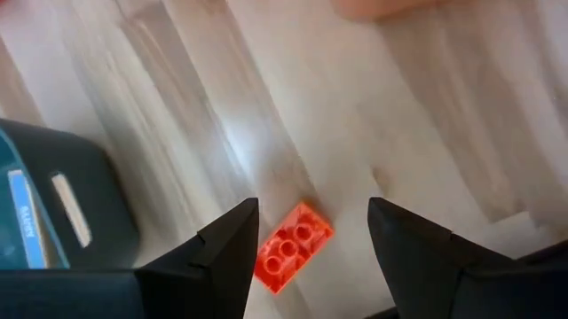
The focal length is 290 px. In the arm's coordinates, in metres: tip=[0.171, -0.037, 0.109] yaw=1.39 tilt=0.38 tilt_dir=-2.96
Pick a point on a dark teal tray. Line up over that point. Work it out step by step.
Dark teal tray: pixel (53, 208)
Going straight down, the gripper lands at: (320, 187)
Error right in the image ≈ -0.152 m
Error up in the image ≈ -0.007 m
Image right, in the arm's axes = (cos(yaw), sin(yaw)) = (cos(1.39), sin(1.39)) = (0.180, 0.984)
Image up, in the arm's axes = (-sin(yaw), cos(yaw)) = (-0.984, 0.180)
Move = error right · image right + error up · image up = -0.152 · (0.180, 0.984) + (-0.007) · (-0.984, 0.180) = (-0.020, -0.151) m
Goal = tip + move = (0.171, -0.037) + (-0.020, -0.151) = (0.151, -0.188) m
Distance to move = √((-0.020)² + (-0.151)²) = 0.152 m
Already lined up (within 0.02 m)? 0.152 ≥ 0.02, so no
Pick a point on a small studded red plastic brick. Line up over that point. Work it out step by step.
Small studded red plastic brick: pixel (291, 246)
Going straight down, the gripper lands at: (320, 187)
Error right in the image ≈ -0.020 m
Error up in the image ≈ -0.040 m
Image right, in the arm's axes = (cos(yaw), sin(yaw)) = (cos(1.39), sin(1.39)) = (0.180, 0.984)
Image up, in the arm's axes = (-sin(yaw), cos(yaw)) = (-0.984, 0.180)
Move = error right · image right + error up · image up = -0.020 · (0.180, 0.984) + (-0.040) · (-0.984, 0.180) = (0.036, -0.027) m
Goal = tip + move = (0.171, -0.037) + (0.036, -0.027) = (0.207, -0.064) m
Distance to move = √(0.036² + (-0.027)²) = 0.045 m
Already lined up (within 0.02 m)? 0.045 ≥ 0.02, so no
